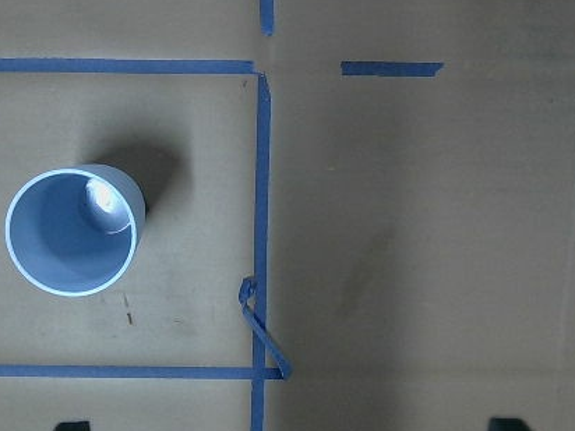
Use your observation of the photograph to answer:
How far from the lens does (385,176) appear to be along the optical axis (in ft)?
1.599

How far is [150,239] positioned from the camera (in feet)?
1.602

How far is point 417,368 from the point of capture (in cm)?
52.2

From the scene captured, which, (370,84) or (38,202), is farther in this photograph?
(370,84)

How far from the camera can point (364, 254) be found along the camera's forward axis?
0.500 meters

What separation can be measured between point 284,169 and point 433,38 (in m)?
0.143

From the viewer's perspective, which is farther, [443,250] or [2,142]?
[443,250]

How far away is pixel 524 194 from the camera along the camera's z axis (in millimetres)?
497

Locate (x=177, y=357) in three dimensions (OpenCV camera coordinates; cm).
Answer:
(-8.7, 11.2, 50.9)

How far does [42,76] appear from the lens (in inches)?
17.97

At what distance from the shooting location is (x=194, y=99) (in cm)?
46.7

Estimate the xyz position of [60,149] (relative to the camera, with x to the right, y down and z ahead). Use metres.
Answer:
(-0.169, -0.049, 0.469)

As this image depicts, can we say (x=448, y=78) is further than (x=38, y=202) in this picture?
Yes

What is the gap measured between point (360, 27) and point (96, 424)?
37.1 cm

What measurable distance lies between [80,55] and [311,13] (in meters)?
0.170

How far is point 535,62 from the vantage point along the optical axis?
1.562ft

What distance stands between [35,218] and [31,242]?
0.018 metres

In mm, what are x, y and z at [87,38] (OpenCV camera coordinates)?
(-144, -128, 453)

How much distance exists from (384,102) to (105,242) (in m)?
0.230

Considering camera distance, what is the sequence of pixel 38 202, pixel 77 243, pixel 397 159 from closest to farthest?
pixel 38 202 < pixel 77 243 < pixel 397 159

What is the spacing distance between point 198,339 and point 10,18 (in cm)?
27.8

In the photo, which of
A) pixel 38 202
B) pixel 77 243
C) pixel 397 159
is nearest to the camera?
pixel 38 202

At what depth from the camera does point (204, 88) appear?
1.528 feet
